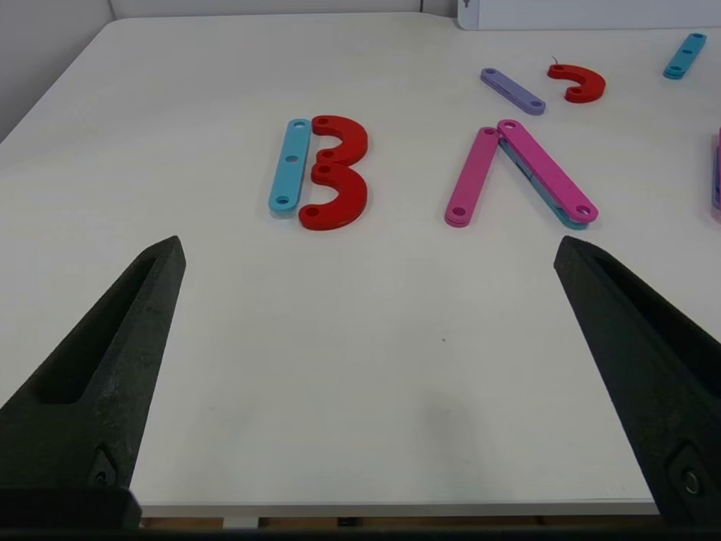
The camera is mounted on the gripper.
point x=610, y=101 camera range (cm) = 45.3
more distant of point x=152, y=71 / point x=591, y=450 = point x=152, y=71
depth to point x=248, y=258 (cm) = 30.4
front-most of point x=492, y=142, point x=18, y=31 = point x=492, y=142
camera-to-point x=339, y=209 distance (cm) = 32.8
point x=152, y=71 to point x=591, y=450 straight line (cm) = 51.1
point-to-point distance point x=18, y=31–point x=339, y=209 (cm) = 39.3
